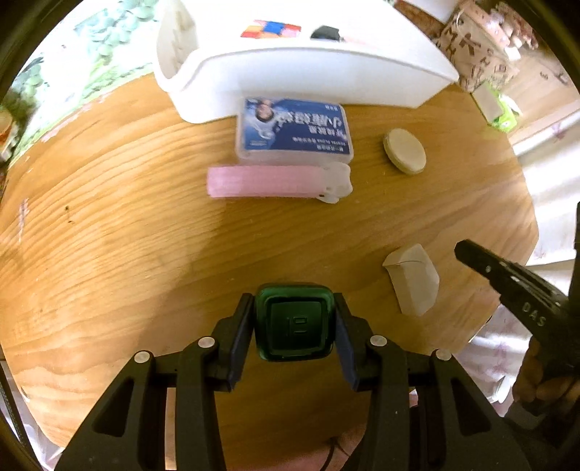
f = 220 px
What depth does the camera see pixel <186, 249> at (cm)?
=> Roughly 15.5cm from the viewpoint.
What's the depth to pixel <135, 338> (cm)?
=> It's roughly 13.5cm from the lens.
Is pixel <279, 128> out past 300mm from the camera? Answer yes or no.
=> No.
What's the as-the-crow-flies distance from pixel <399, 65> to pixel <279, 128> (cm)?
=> 13.1cm
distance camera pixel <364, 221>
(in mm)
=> Estimated at 186mm.
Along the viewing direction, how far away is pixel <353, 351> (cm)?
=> Close to 7.0cm.
